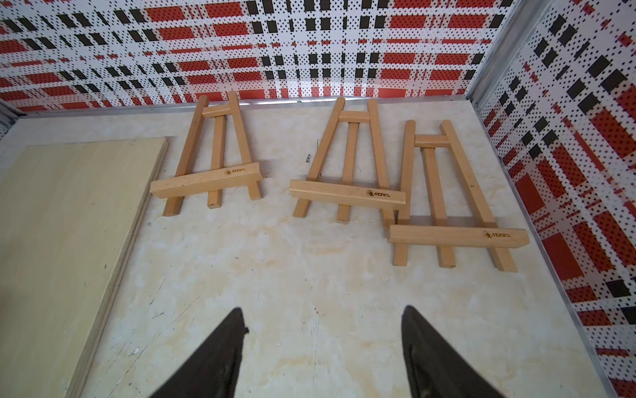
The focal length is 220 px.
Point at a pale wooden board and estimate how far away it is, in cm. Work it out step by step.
Position in the image: (74, 189)
Endpoints: (83, 143), (83, 382)
Apparent size = 382 - 143 = 239 px
Real size ~ 42.8 cm
Distance = focal length * real size / apparent size = 220 * 42.8 / 239 = 39.4 cm
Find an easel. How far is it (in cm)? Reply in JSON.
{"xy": [186, 184], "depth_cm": 39.1}
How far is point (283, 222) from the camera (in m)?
0.402
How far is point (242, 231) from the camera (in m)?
0.395
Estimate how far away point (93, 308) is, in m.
0.322
